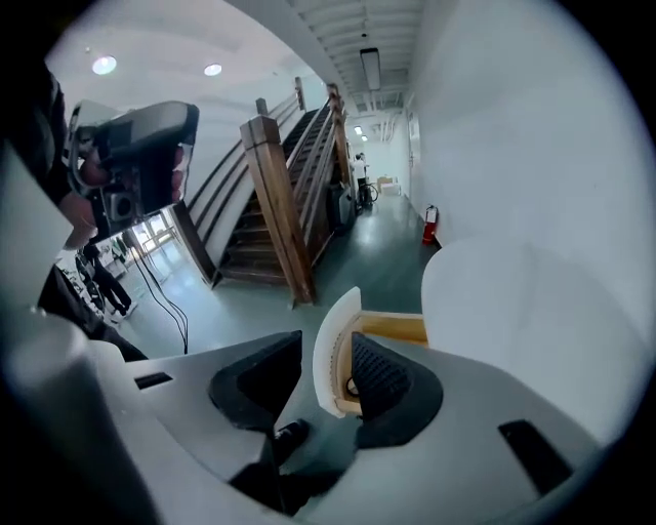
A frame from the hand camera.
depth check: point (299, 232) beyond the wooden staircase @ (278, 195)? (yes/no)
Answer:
yes
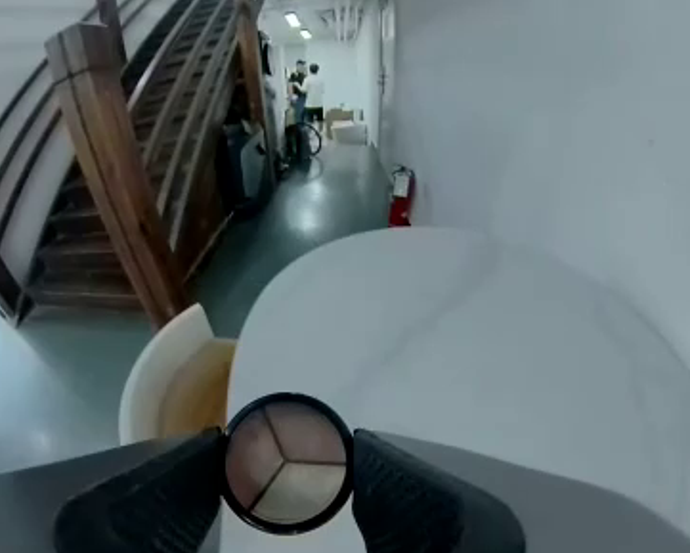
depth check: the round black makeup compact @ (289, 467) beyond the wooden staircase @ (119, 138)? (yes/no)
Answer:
no
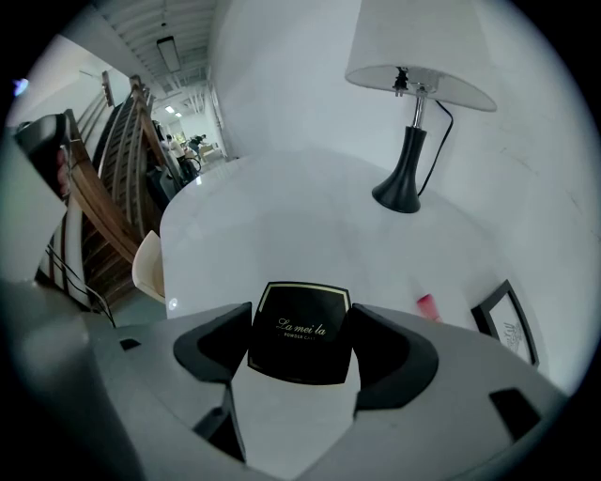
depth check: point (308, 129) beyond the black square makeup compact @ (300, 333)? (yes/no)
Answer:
yes
